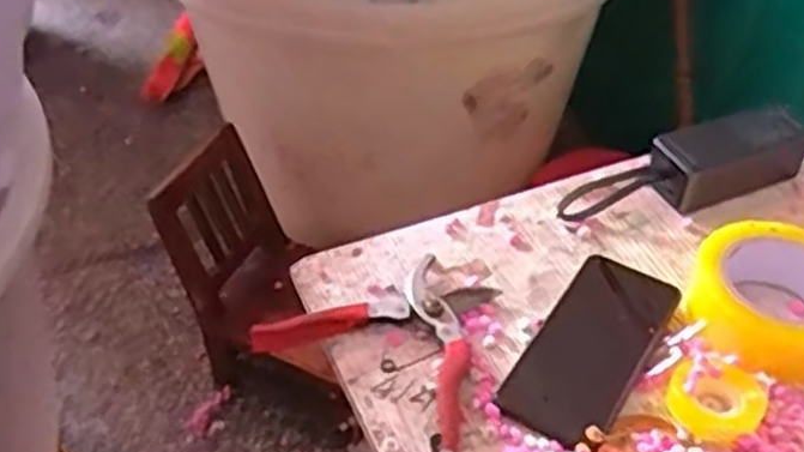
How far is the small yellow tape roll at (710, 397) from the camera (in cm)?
59.0
